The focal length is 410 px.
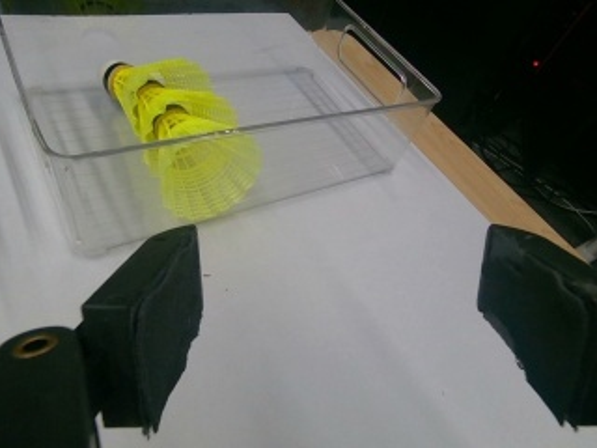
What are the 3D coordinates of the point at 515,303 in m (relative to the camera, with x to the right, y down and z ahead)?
(0.044, 0.016, 0.081)

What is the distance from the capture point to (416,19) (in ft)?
4.51

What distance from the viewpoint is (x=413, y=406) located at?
0.23m

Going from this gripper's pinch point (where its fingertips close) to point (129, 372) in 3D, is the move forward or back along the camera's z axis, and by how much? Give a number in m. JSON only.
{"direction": "back", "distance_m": 0.048}

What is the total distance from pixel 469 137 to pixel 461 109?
9.34 inches

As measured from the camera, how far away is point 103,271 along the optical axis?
22.6cm

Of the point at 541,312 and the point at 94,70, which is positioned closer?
the point at 541,312

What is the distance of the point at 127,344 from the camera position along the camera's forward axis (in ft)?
0.21

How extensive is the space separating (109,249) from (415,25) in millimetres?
1446

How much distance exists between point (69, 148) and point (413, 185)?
0.26 m

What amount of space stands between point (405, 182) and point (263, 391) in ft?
0.71

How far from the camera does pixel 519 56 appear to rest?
1439mm

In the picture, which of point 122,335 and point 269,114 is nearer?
point 122,335

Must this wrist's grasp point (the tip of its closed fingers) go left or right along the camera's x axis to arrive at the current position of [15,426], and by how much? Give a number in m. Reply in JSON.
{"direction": "left", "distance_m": 0.043}

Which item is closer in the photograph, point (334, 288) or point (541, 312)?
point (541, 312)

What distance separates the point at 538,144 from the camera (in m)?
1.53

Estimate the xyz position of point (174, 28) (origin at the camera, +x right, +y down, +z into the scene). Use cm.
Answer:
(-12.1, -19.1, 39.7)

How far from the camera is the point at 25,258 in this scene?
0.22 metres

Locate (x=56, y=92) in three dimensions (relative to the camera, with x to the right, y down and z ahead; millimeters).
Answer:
(-177, -97, 299)

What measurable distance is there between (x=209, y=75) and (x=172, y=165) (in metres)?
0.19

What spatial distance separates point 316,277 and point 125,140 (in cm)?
16.5

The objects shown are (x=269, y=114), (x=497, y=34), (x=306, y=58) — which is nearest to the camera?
(x=269, y=114)

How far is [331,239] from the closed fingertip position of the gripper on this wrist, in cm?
17.4

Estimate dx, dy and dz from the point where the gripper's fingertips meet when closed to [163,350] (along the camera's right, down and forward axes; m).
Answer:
(-0.034, 0.016, -0.041)

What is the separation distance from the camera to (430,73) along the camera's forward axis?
143.8cm

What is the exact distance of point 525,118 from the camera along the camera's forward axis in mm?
1721

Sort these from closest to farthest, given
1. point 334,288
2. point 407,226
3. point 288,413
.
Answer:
point 288,413
point 334,288
point 407,226
